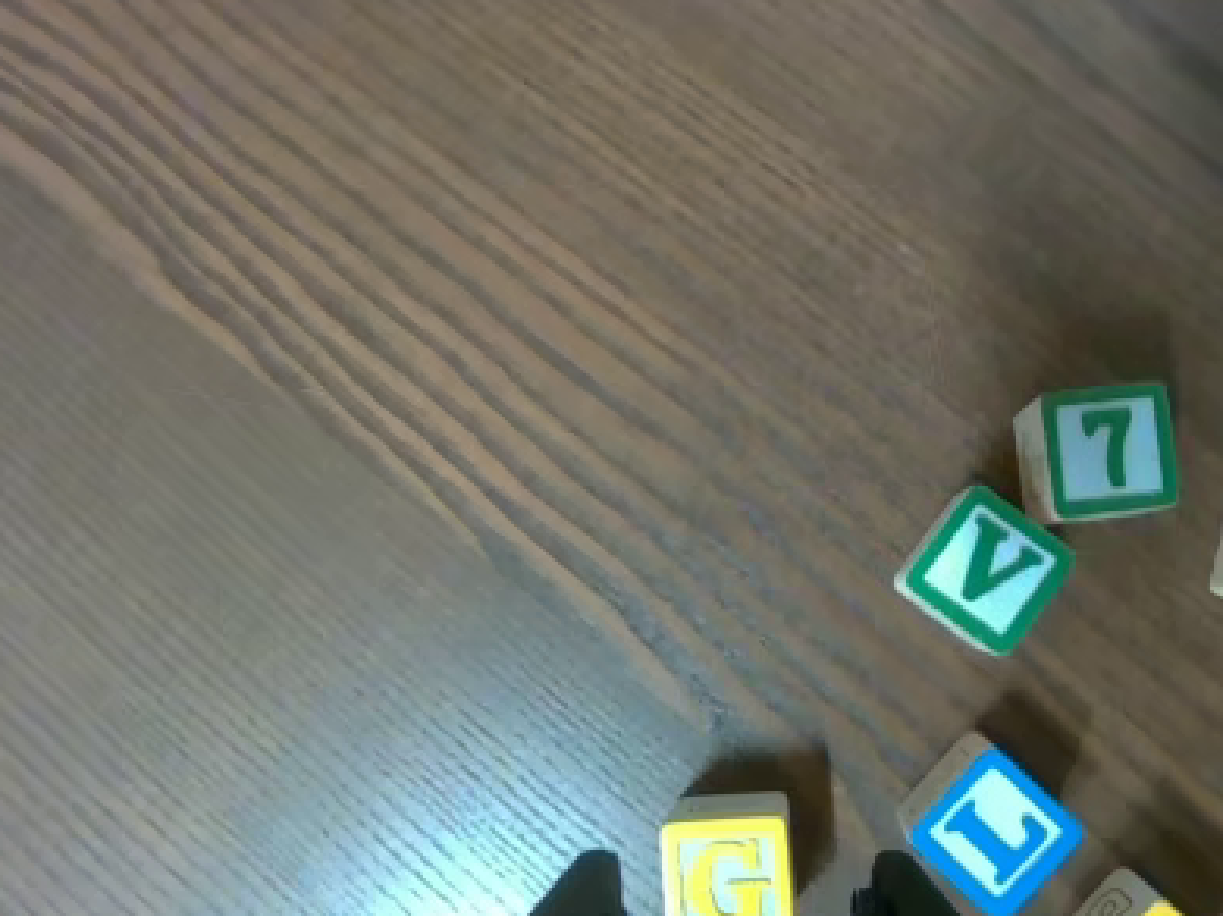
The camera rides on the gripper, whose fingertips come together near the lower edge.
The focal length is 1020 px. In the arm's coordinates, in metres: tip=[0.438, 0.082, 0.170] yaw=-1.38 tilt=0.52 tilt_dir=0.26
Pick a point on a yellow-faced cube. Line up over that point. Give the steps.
Yellow-faced cube: at (729, 867)
Where the gripper would land: (752, 719)
Offset right in the picture: about -0.005 m
Offset up in the picture: about -0.032 m
Picture right, in the arm's axes = (cos(yaw), sin(yaw)) = (cos(-1.38), sin(-1.38)) = (0.190, -0.982)
Picture up, in the arm's axes = (-sin(yaw), cos(yaw)) = (0.982, 0.190)
Move = offset right * picture right + offset up * picture up = -0.005 * (0.190, -0.982) + (-0.032) * (0.982, 0.190) = (-0.032, -0.001) m
Target = tip + move = (0.438, 0.082) + (-0.032, -0.001) = (0.406, 0.081) m
Distance to move = sqrt((-0.032)^2 + (-0.001)^2) = 0.032 m
Lined up before moving (within 0.02 m)? 0.032 >= 0.02, so no
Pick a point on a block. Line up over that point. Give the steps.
Block: at (986, 569)
Where the gripper would land: (752, 719)
Offset right in the picture: about 0.054 m
Offset up in the picture: about 0.039 m
Picture right, in the arm's axes = (cos(yaw), sin(yaw)) = (cos(-1.38), sin(-1.38)) = (0.190, -0.982)
Picture up, in the arm's axes = (-sin(yaw), cos(yaw)) = (0.982, 0.190)
Move = offset right * picture right + offset up * picture up = 0.054 * (0.190, -0.982) + 0.039 * (0.982, 0.190) = (0.049, -0.046) m
Target = tip + move = (0.438, 0.082) + (0.049, -0.046) = (0.487, 0.036) m
Distance to move = sqrt(0.049^2 + (-0.046)^2) = 0.067 m
Lined up before moving (within 0.02 m)? 0.067 >= 0.02, so no
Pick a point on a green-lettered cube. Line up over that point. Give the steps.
Green-lettered cube: at (1095, 440)
Where the gripper would land: (752, 719)
Offset right in the picture: about 0.081 m
Offset up in the picture: about 0.070 m
Picture right, in the arm's axes = (cos(yaw), sin(yaw)) = (cos(-1.38), sin(-1.38)) = (0.190, -0.982)
Picture up, in the arm's axes = (-sin(yaw), cos(yaw)) = (0.982, 0.190)
Move = offset right * picture right + offset up * picture up = 0.081 * (0.190, -0.982) + 0.070 * (0.982, 0.190) = (0.084, -0.066) m
Target = tip + move = (0.438, 0.082) + (0.084, -0.066) = (0.522, 0.016) m
Distance to move = sqrt(0.084^2 + (-0.066)^2) = 0.107 m
Lined up before moving (within 0.02 m)? 0.107 >= 0.02, so no
